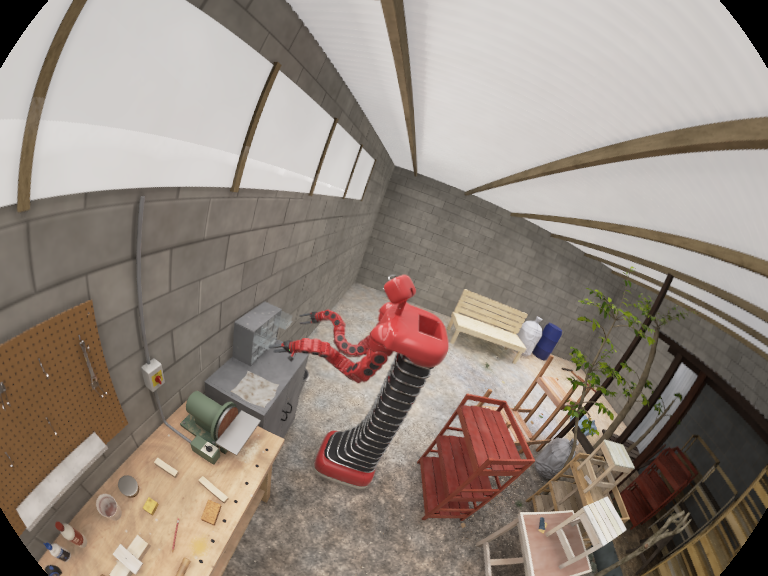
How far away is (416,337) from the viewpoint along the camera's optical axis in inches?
52.57

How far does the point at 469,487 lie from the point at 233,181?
2.554m

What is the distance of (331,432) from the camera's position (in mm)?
2105

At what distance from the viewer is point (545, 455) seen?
239.3cm

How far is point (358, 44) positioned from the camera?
1017 mm

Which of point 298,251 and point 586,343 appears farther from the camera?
point 586,343

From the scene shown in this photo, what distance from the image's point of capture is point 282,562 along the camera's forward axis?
1.011m

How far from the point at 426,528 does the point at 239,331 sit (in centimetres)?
218.1

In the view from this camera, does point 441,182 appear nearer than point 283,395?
No

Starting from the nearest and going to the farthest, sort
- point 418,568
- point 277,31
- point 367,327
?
point 277,31 < point 418,568 < point 367,327

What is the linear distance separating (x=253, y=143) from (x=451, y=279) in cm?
575.2

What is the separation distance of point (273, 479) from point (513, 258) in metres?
6.341

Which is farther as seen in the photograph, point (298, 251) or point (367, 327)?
point (367, 327)

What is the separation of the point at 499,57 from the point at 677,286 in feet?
15.121

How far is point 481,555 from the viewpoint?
134.2 centimetres

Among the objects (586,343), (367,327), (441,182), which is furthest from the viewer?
(586,343)

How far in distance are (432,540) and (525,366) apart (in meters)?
4.707

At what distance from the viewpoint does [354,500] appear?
67.51 inches

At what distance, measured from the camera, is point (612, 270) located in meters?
5.554

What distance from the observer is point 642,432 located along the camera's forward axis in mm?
2931

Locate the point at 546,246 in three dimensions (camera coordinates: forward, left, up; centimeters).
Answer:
(573.7, -404.7, 103.3)

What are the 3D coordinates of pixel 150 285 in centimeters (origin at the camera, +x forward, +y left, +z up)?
(75.6, 90.7, 1.0)

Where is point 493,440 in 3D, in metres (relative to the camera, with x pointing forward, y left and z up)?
(1.669, -0.827, -1.152)
